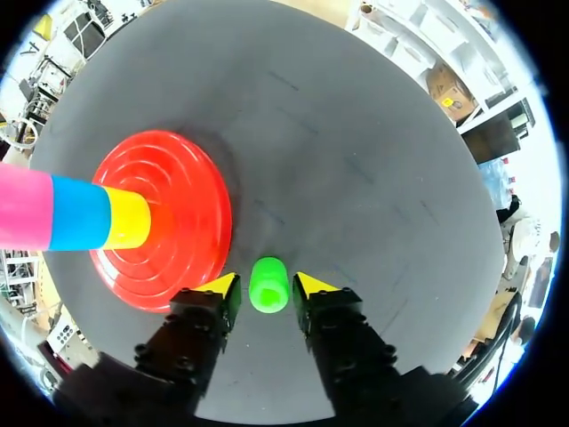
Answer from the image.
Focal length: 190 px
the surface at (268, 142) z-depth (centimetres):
15.7
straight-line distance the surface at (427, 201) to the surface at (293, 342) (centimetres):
20.1
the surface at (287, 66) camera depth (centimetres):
16.5
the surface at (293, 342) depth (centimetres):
14.3
